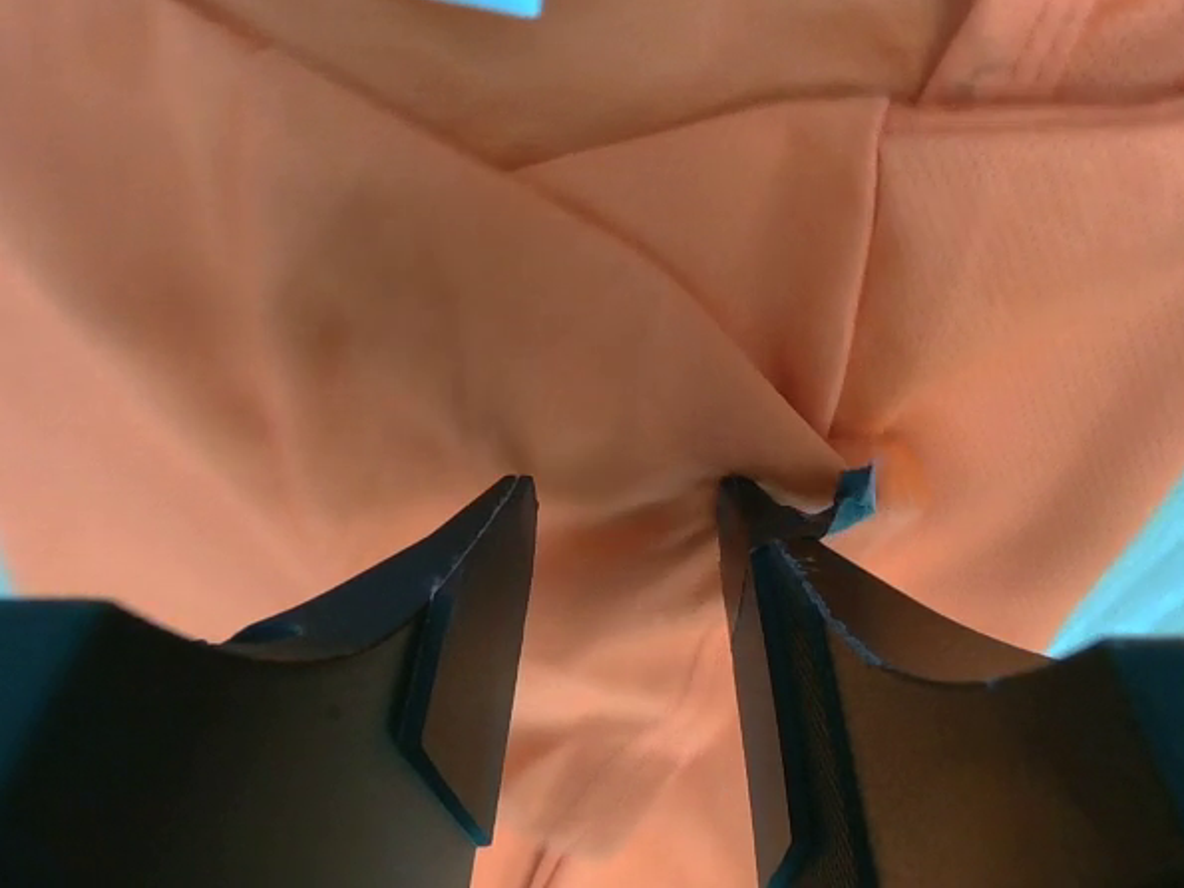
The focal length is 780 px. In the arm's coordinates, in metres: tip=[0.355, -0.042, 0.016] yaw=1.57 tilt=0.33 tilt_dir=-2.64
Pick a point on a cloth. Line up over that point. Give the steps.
Cloth: pixel (802, 206)
Going straight down, the gripper lands at: (625, 503)
Offset right in the picture: about 0.027 m
Offset up in the picture: about 0.059 m
Picture right, in the arm's axes = (cos(yaw), sin(yaw)) = (cos(1.57), sin(1.57)) = (0.001, 1.000)
Picture up, in the arm's axes = (-sin(yaw), cos(yaw)) = (-1.000, 0.001)
Move = offset right * picture right + offset up * picture up = 0.027 * (0.001, 1.000) + 0.059 * (-1.000, 0.001) = (-0.059, 0.027) m
Target = tip + move = (0.355, -0.042) + (-0.059, 0.027) = (0.296, -0.015) m
Distance to move = sqrt((-0.059)^2 + 0.027^2) = 0.065 m
Already lined up (within 0.02 m)? 0.065 >= 0.02, so no
